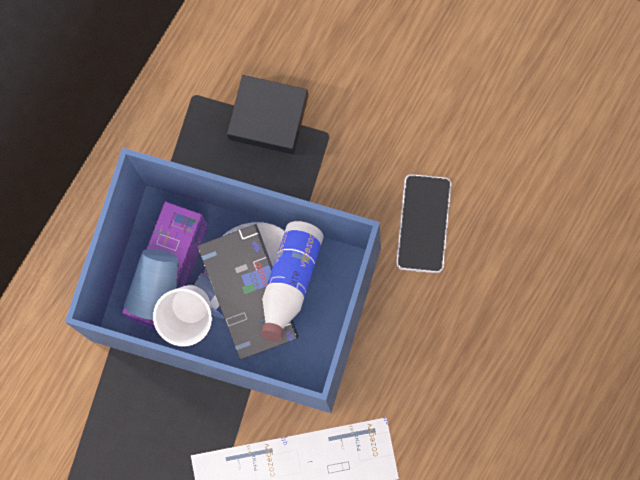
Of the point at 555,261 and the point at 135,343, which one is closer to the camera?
the point at 135,343

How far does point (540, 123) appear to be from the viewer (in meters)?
2.761

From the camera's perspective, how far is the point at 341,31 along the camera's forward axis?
2.799 meters

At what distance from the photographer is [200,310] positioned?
8.425ft

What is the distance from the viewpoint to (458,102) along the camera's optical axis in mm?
2772

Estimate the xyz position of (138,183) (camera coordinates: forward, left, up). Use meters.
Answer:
(2.701, 0.272, 0.085)

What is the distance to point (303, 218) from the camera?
103.60 inches

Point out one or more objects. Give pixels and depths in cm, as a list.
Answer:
- phone (423, 223): 273.3 cm
- box (242, 287): 255.8 cm

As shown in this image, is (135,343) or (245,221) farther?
(245,221)

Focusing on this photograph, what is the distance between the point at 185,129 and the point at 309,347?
389 mm

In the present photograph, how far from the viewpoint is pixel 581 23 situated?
2.786 m

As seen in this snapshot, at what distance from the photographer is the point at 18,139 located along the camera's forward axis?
124.08 inches

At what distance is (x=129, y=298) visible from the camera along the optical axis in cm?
257.3

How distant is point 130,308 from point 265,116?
381 mm

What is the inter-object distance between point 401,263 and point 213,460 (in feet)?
1.338

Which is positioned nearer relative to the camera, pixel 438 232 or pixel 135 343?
pixel 135 343

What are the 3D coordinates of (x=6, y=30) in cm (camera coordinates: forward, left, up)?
(281.2, 48.8, 32.6)

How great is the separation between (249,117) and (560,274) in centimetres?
52.6
